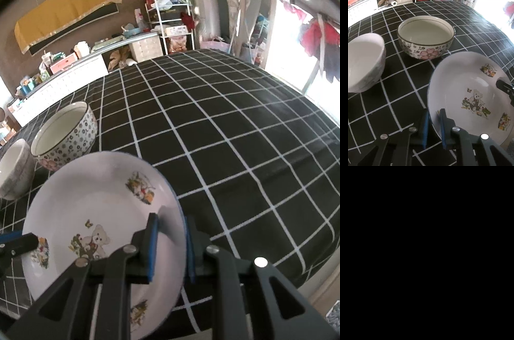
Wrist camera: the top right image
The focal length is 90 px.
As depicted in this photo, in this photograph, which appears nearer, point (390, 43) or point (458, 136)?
point (458, 136)

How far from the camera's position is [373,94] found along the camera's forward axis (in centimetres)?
13.8

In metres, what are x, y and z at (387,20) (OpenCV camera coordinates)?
(-0.145, -0.206, 0.233)

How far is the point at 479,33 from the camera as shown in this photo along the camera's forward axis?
25.2cm

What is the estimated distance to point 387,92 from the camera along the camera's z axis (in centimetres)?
14.3

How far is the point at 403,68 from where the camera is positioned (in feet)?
0.540

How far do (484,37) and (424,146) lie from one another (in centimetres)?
32.6

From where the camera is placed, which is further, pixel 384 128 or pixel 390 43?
pixel 390 43

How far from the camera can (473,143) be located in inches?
2.33

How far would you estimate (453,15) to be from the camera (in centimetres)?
28.2

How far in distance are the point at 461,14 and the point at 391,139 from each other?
0.434 m

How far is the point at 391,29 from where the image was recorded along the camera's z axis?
8.32 inches

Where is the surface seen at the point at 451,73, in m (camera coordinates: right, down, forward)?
(0.032, -0.014, 0.143)

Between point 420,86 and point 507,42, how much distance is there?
414 millimetres

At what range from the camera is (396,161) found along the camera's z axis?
4.0 cm

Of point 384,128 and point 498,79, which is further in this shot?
point 498,79

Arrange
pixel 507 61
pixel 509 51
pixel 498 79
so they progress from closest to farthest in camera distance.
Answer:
pixel 498 79
pixel 507 61
pixel 509 51

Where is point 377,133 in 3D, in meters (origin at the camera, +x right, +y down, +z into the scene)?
(-0.084, 0.078, 0.113)

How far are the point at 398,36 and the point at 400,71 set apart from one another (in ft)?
0.207

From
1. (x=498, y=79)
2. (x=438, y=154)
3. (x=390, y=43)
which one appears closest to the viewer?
(x=438, y=154)

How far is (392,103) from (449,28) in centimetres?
16.5

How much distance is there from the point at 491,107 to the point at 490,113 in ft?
0.042

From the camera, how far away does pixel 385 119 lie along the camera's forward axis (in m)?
0.125
